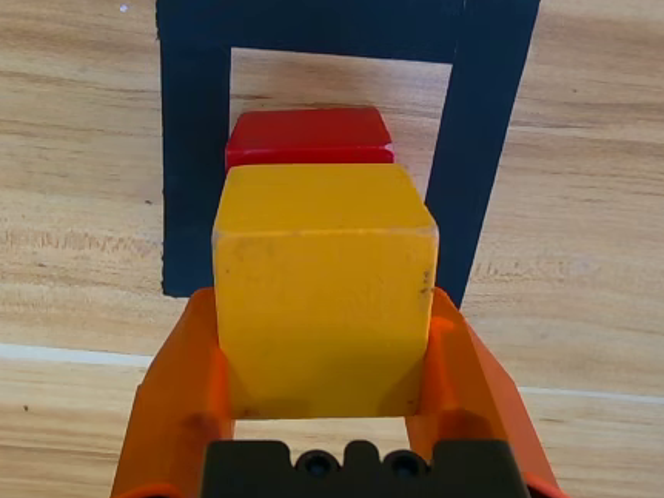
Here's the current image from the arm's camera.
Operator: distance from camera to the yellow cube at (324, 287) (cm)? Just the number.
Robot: 10.8
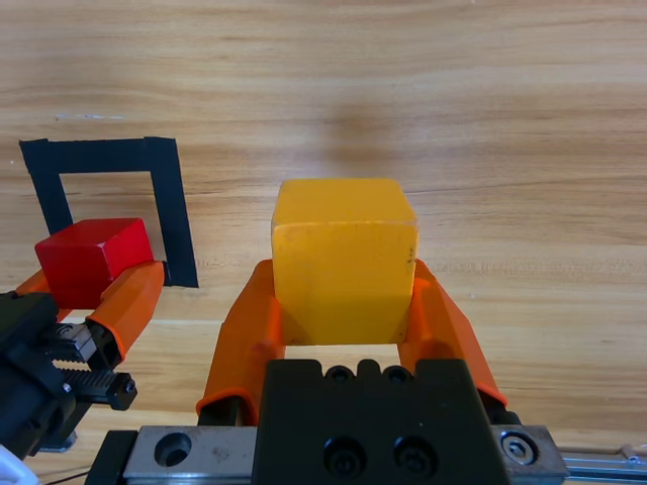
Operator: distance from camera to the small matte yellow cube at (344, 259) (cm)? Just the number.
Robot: 10.9
